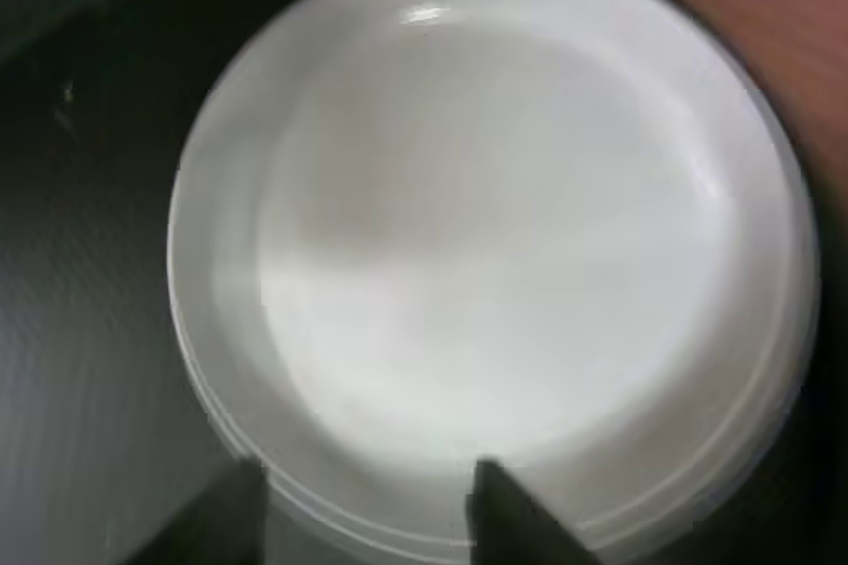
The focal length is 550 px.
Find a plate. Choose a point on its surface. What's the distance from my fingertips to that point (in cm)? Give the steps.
Where the fingertips would meet: at (363, 484), depth ~ 9.5 cm
Plate: at (506, 250), depth ~ 18.0 cm
Forward = object depth - fingertip depth = 18.0 - 9.5 = 8.5 cm
Right of the fingertips ~ 4.7 cm
Down from the fingertips ~ -4.6 cm
Distance = sqrt(forward**2 + right**2 + down**2) = sqrt(8.5**2 + 4.7**2 + (-4.6)**2) = 10.7 cm
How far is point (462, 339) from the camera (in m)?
0.178
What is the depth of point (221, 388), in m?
0.167
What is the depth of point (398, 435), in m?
0.174
